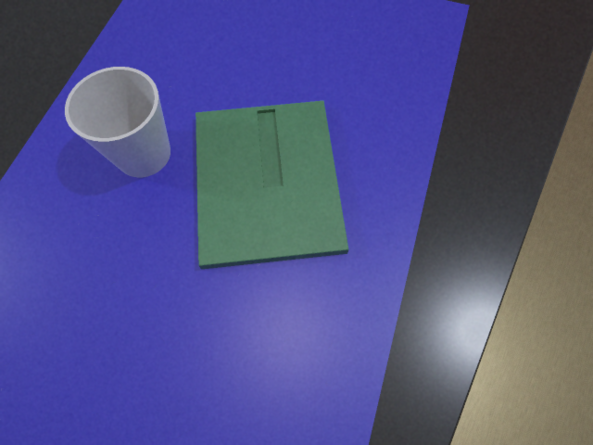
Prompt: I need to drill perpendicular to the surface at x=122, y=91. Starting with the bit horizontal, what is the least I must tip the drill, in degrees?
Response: around 9°

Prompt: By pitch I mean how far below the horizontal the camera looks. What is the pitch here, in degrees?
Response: around 67°

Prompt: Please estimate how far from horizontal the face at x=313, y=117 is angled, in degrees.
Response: around 0°

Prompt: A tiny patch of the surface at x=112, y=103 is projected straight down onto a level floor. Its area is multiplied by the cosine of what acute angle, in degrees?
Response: around 81°

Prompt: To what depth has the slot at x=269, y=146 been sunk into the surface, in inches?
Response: around 0.2 inches

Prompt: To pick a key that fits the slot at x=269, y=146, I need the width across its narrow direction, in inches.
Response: around 0.7 inches

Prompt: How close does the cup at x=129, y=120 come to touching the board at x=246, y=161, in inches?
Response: around 1.0 inches

